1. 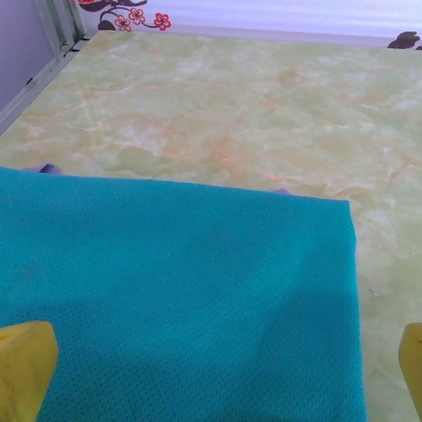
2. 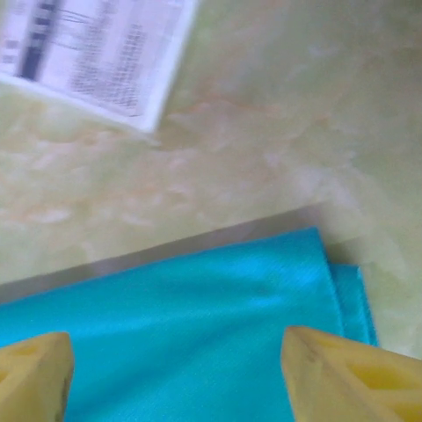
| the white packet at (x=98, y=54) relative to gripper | Left 3.6 centimeters, up 7.2 centimeters and forward 10.7 centimeters. |
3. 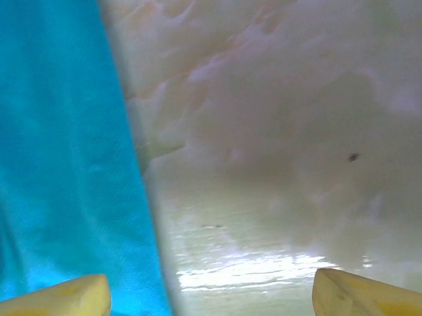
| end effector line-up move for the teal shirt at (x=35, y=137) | Left 8.5 centimeters and up 2.5 centimeters. |
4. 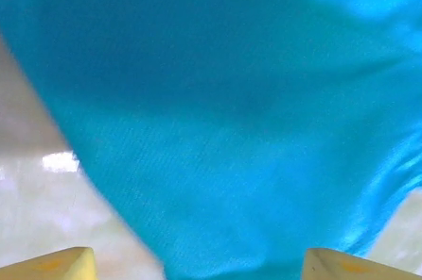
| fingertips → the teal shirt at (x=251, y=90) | 5.7 centimeters. |
